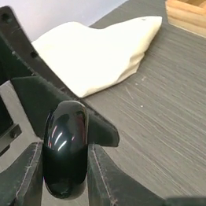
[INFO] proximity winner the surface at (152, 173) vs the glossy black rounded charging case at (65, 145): glossy black rounded charging case at (65, 145)
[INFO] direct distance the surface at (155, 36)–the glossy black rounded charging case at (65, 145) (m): 0.547
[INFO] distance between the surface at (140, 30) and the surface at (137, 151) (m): 0.249
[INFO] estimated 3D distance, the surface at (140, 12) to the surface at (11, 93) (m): 0.346
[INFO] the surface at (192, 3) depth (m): 0.653
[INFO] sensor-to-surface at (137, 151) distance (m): 0.467
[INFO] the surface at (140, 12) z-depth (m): 0.727
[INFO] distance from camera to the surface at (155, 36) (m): 0.644
